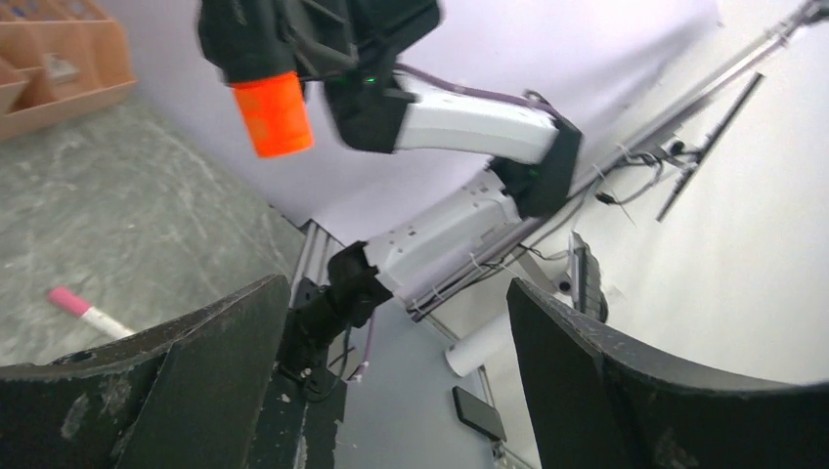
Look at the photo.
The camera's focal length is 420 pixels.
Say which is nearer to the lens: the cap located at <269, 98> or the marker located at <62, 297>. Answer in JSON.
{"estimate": "cap"}
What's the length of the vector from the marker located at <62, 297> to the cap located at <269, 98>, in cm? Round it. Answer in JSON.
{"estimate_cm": 33}
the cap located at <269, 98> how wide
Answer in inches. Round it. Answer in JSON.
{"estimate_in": 1}
